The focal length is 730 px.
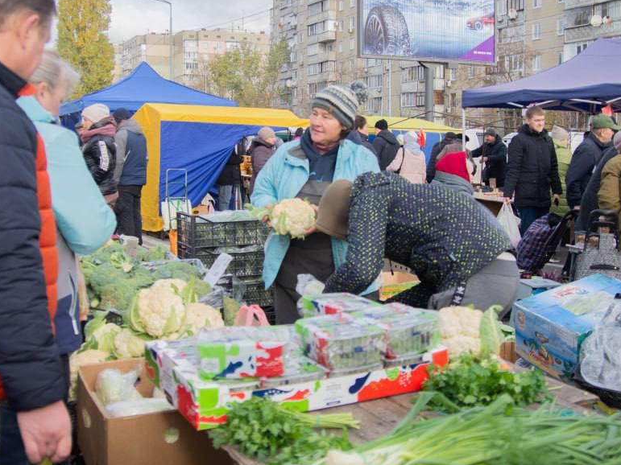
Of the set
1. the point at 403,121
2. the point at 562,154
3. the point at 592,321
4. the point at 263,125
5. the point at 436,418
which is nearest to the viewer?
the point at 436,418

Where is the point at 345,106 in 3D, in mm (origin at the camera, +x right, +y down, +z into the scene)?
(203, -722, 4152)

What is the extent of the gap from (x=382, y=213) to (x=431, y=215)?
0.27 meters

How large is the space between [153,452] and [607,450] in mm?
1471

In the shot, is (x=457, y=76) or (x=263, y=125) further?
(x=457, y=76)

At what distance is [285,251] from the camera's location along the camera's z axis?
13.8 ft

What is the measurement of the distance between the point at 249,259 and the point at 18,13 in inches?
185

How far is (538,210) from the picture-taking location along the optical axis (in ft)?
32.8

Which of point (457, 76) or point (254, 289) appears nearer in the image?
point (254, 289)

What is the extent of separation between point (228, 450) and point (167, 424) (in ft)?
1.72

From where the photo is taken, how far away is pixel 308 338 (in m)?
2.52

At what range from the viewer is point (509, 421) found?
196 centimetres

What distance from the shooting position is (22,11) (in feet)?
6.00

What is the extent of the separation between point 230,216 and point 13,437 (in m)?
4.81

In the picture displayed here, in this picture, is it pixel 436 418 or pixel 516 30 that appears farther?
pixel 516 30

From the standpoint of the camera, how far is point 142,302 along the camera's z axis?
390 cm

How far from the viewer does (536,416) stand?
80.5 inches

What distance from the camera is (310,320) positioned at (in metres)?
2.62

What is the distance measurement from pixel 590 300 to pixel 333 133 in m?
1.66

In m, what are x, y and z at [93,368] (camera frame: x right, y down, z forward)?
(-0.92, 0.57, 3.13)

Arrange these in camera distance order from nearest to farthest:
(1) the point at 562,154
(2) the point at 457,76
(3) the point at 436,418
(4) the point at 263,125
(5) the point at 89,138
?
(3) the point at 436,418 → (5) the point at 89,138 → (1) the point at 562,154 → (4) the point at 263,125 → (2) the point at 457,76

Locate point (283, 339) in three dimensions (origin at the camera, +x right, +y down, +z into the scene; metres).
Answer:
(-0.09, 0.36, 2.50)

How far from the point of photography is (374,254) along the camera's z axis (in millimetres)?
3374
